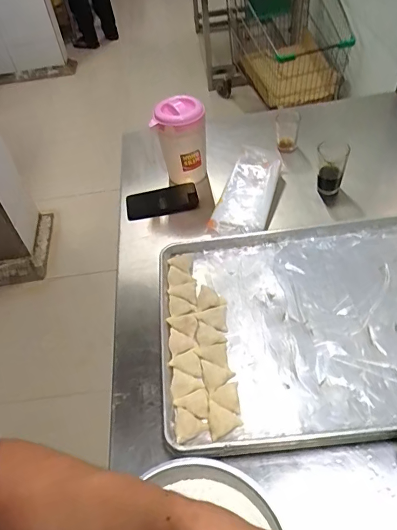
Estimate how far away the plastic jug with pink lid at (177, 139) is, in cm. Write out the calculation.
Edge pixels: (176, 95), (179, 184)
True size ~ 20.9 cm
Size in the image = sqrt((179 - 176)**2 + (184 - 95)**2) = 89 px
Focal length ~ 410 px
Depth = focal length * true size / size in the image = 410 * 20.9 / 89 = 96.3 cm
